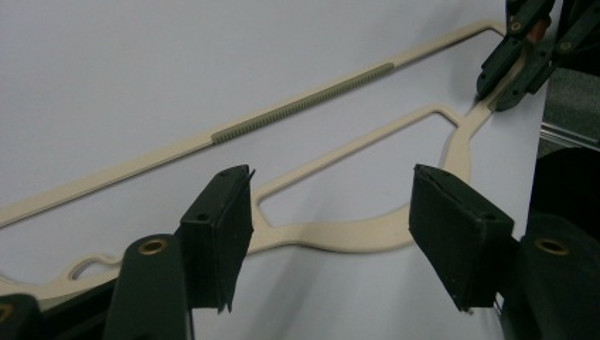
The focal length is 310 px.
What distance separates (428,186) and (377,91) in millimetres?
153

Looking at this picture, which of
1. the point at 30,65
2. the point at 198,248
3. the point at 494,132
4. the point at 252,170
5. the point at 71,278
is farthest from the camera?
the point at 30,65

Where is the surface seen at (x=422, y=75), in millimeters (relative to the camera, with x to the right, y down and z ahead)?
(96, -74, 240)

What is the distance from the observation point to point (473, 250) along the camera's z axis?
7.0cm

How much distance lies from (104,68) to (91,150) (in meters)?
0.087

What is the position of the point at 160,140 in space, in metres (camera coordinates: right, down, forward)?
(-0.089, -0.018, 0.195)

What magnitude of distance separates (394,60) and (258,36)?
11.9 cm

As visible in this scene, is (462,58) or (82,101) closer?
(82,101)

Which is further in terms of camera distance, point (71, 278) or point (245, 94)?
point (245, 94)

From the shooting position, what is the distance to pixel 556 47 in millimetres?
192

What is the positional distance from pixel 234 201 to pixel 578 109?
1.371 metres

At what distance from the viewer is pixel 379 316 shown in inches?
5.33

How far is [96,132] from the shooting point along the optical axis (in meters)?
0.200

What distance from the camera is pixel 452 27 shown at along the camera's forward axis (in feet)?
0.926

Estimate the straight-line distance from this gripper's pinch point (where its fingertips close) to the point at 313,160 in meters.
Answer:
0.076

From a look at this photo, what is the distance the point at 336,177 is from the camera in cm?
18.1

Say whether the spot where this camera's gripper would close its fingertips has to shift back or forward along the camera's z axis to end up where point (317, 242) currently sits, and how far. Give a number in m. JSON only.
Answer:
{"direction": "forward", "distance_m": 0.041}

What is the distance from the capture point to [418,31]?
27.7 centimetres

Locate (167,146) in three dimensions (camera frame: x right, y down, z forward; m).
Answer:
(-0.083, -0.015, 0.192)

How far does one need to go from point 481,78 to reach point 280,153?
0.153 meters

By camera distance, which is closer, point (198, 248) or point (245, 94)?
point (198, 248)

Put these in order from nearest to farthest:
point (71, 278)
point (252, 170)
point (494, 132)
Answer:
point (71, 278), point (252, 170), point (494, 132)

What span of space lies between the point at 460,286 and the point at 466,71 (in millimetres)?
220

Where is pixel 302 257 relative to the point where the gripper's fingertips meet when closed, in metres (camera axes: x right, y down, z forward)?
(-0.009, 0.035, 0.038)

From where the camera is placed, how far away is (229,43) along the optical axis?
26.4cm

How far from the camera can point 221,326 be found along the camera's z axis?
0.132 metres

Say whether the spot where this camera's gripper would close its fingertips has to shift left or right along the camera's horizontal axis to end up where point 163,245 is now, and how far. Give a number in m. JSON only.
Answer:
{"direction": "left", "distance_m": 0.039}
